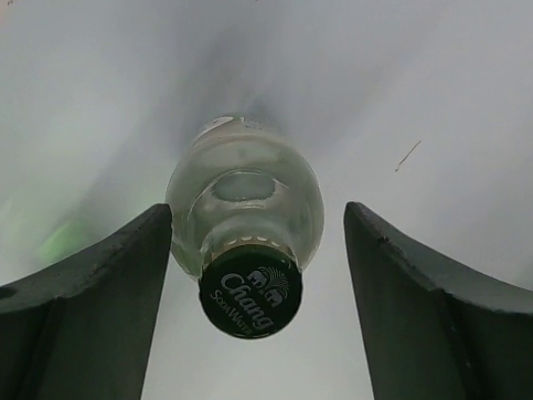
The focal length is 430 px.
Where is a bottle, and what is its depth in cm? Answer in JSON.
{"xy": [244, 198], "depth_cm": 14.5}
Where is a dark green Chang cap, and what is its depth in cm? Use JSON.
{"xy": [252, 284], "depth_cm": 11.2}
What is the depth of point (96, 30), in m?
0.252
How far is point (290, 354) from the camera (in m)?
0.306
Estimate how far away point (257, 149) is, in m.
0.162
